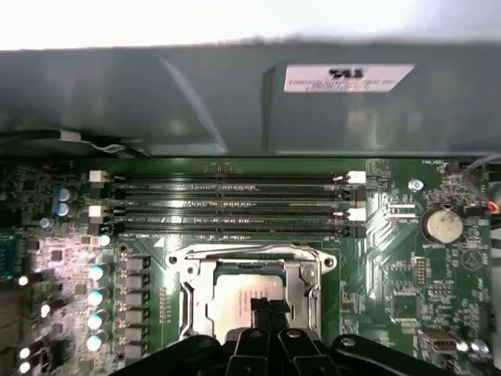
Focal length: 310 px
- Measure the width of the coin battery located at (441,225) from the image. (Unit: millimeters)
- 23 mm
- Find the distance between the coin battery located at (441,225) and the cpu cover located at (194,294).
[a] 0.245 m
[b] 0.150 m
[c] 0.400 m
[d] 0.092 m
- [b]
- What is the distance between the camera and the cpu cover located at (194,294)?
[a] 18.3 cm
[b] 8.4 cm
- [a]
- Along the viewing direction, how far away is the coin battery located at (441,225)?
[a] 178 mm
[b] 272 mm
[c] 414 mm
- [a]
